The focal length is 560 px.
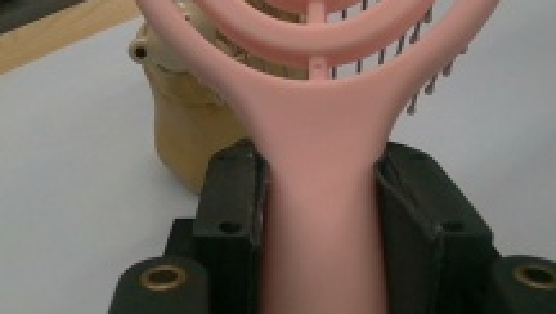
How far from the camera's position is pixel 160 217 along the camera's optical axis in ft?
0.904

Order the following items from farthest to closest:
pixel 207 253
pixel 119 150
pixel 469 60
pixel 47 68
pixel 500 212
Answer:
pixel 47 68, pixel 469 60, pixel 119 150, pixel 500 212, pixel 207 253

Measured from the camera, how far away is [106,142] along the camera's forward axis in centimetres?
31.9

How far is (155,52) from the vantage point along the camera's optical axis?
21.5 cm

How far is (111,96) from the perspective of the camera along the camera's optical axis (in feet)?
1.147

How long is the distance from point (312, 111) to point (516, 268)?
3.7cm

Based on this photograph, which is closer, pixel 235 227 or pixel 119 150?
pixel 235 227

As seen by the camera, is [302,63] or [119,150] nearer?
[302,63]

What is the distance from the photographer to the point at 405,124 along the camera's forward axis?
0.304 meters

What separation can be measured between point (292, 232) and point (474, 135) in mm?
234

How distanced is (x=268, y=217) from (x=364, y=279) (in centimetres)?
1.7

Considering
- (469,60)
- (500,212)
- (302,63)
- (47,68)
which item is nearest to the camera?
(302,63)

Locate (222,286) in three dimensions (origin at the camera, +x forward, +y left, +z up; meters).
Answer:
(0.069, 0.007, -0.016)

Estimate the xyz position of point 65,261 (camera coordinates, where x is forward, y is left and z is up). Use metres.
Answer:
(0.262, 0.101, -0.050)

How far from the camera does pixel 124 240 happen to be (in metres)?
0.268

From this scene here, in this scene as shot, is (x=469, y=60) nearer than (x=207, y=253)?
No

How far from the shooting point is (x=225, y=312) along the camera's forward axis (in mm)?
70

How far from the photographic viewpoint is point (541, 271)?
6.4 centimetres

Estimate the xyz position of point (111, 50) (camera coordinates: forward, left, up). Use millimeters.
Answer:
(386, 116, 75)

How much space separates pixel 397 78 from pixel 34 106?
31.4 centimetres

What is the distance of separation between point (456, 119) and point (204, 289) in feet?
0.869

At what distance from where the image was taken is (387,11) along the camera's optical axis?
86mm

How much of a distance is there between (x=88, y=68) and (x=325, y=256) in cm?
32.9
